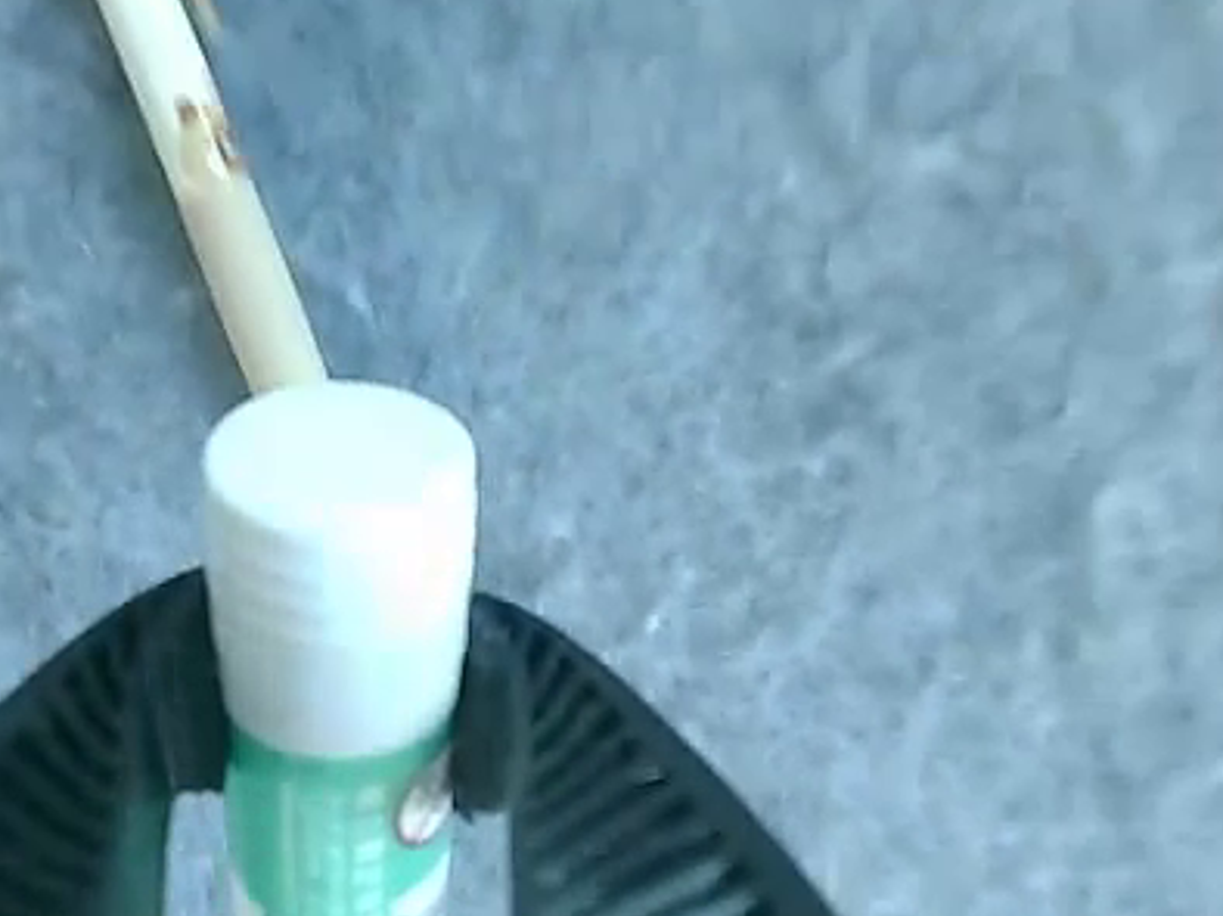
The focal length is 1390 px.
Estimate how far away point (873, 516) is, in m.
0.210
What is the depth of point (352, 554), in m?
0.107
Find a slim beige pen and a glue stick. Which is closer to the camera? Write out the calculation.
Slim beige pen: pixel (144, 13), depth ≈ 18.6 cm
Glue stick: pixel (336, 510), depth ≈ 10.6 cm
Compare the depths: 10.6 < 18.6
Closer to the camera: glue stick
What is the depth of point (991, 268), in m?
0.209
